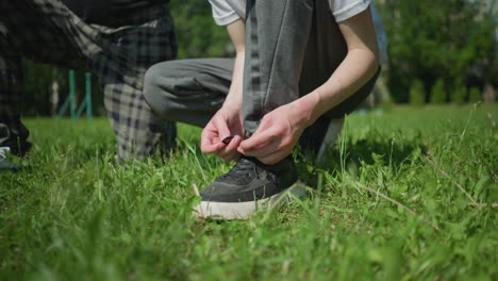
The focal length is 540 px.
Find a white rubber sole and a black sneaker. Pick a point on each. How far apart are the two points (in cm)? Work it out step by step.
White rubber sole: pixel (247, 207), depth ≈ 125.5 cm
Black sneaker: pixel (248, 188), depth ≈ 127.0 cm
Gap across the image ≈ 4.1 cm
Depth gap = 127.0 − 125.5 = 1.5 cm
Distance = √(gap across the image² + depth gap²) = √(4.1² + 1.5²) = 4.4 cm
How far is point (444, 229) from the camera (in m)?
1.101
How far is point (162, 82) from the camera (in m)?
1.702
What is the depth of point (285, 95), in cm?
131.6
